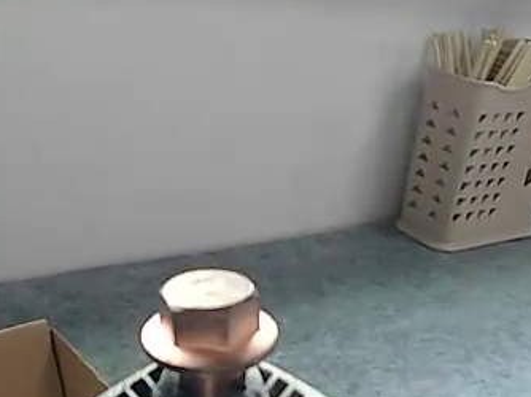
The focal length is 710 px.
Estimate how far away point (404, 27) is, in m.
0.630
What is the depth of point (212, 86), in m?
0.553
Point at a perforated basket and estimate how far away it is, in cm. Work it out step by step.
Pixel: (487, 138)
Edge pixels: (466, 249), (501, 87)
Size in the image = √((501 - 466)² + (249 - 87)²) = 166 px
Physical size ≈ 15.5 cm
Distance from the camera = focal length · physical size / size in the image = 710 · 15.5 / 166 = 66.3 cm
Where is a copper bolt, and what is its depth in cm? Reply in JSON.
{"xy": [212, 329], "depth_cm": 11.6}
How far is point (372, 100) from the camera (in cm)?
64.9
